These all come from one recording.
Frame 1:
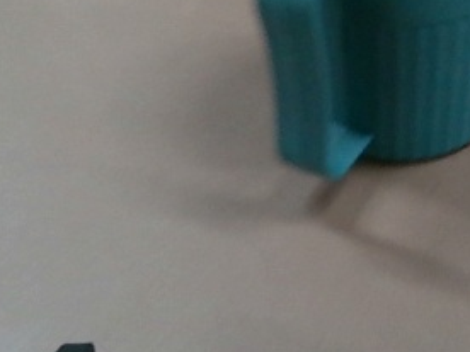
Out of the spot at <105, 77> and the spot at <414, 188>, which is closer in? spot at <414, 188>
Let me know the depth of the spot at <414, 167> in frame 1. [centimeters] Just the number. 21.5
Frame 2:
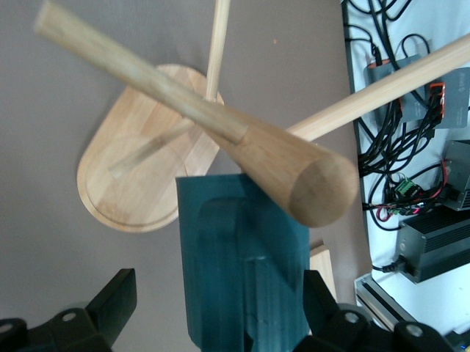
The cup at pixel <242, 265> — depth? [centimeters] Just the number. 13.1
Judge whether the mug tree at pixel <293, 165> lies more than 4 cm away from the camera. Yes.
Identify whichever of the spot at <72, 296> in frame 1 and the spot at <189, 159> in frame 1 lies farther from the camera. spot at <189, 159> in frame 1
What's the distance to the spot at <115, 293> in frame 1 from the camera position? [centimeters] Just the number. 19.7
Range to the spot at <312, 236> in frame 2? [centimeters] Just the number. 48.2
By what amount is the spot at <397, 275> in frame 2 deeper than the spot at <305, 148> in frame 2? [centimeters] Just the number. 51.8
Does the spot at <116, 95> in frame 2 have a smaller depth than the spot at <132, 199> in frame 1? No.
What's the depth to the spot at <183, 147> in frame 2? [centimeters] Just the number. 35.2
